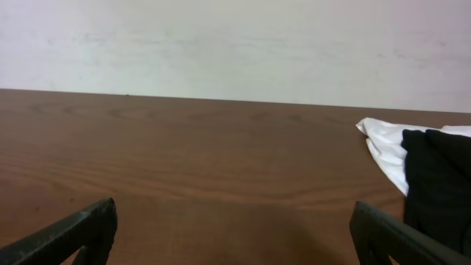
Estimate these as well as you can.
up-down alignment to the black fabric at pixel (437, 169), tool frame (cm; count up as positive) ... -13
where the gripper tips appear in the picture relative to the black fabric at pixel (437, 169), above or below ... below
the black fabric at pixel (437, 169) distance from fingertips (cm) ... 41
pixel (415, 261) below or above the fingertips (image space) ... below
